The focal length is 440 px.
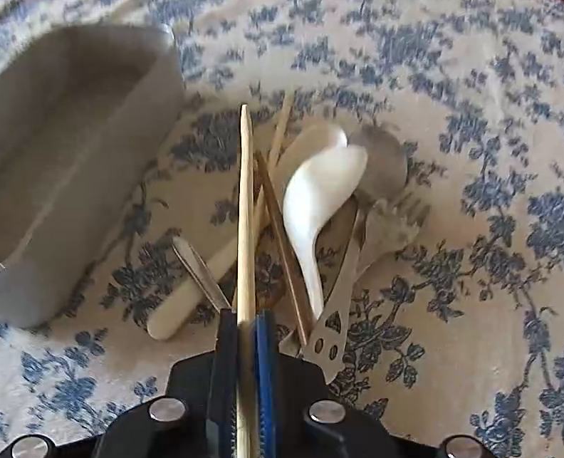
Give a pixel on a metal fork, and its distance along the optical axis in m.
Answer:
[398,222], 0.226 m

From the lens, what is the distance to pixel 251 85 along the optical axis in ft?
1.045

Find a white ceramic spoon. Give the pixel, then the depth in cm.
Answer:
(322, 179), 20.8 cm

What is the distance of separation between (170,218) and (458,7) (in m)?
0.402

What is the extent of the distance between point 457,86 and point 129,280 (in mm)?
287

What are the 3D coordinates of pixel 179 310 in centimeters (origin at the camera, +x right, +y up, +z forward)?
(-5.0, -4.0, 20.8)

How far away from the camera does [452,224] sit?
245mm

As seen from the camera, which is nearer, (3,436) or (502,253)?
(3,436)

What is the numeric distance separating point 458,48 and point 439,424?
332mm

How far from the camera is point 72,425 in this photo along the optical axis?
0.172 metres

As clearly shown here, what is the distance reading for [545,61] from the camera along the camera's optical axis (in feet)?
1.205

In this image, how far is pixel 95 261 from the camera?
225mm

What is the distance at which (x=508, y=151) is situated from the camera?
283 millimetres

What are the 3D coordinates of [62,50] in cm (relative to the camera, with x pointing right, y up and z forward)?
(-17.0, 14.1, 29.2)

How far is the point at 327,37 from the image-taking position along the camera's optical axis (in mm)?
365

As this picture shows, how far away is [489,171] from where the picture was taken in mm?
271

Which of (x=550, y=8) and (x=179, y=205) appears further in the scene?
(x=550, y=8)

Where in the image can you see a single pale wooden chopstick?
(245, 200)

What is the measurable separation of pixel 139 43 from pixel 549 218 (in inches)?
12.03

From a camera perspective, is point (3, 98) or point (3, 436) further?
point (3, 98)
